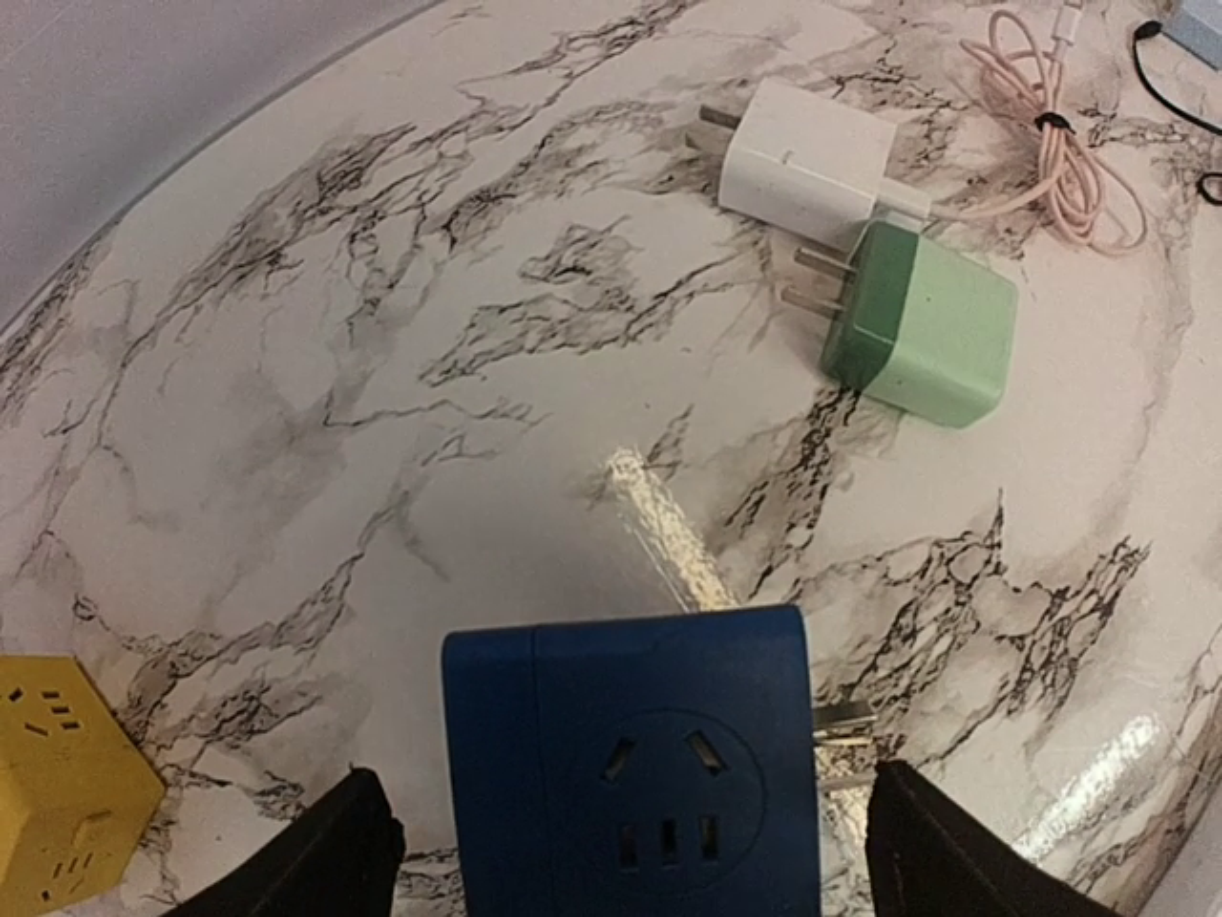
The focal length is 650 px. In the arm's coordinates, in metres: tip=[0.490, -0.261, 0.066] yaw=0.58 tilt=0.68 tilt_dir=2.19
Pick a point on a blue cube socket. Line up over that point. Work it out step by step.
Blue cube socket: pixel (634, 755)
Going straight down, the gripper lands at: (629, 807)
Offset right in the image ~ 0.001 m
Offset up in the image ~ 0.009 m
Image right, in the arm's axes = (cos(yaw), sin(yaw)) = (cos(0.58), sin(0.58)) = (0.836, 0.548)
Image up, in the arm's axes = (-sin(yaw), cos(yaw)) = (-0.548, 0.836)
Move = offset right * image right + offset up * image up = 0.001 * (0.836, 0.548) + 0.009 * (-0.548, 0.836) = (-0.004, 0.008) m
Target = tip + move = (0.490, -0.261) + (-0.004, 0.008) = (0.486, -0.253) m
Distance to move = sqrt((-0.004)**2 + 0.008**2) = 0.009 m
Lined up before the move (within 0.02 m)? 0.009 < 0.02, so yes
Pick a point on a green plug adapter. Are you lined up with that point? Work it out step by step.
Green plug adapter: pixel (923, 316)
Going straight down, the gripper lands at: (629, 807)
Offset right in the image ~ 0.072 m
Offset up in the image ~ 0.099 m
Image right, in the arm's axes = (cos(yaw), sin(yaw)) = (cos(0.58), sin(0.58)) = (0.836, 0.548)
Image up, in the arm's axes = (-sin(yaw), cos(yaw)) = (-0.548, 0.836)
Move = offset right * image right + offset up * image up = 0.072 * (0.836, 0.548) + 0.099 * (-0.548, 0.836) = (0.006, 0.122) m
Target = tip + move = (0.490, -0.261) + (0.006, 0.122) = (0.496, -0.139) m
Distance to move = sqrt(0.006**2 + 0.122**2) = 0.122 m
Lined up (within 0.02 m)? 0.122 >= 0.02, so no
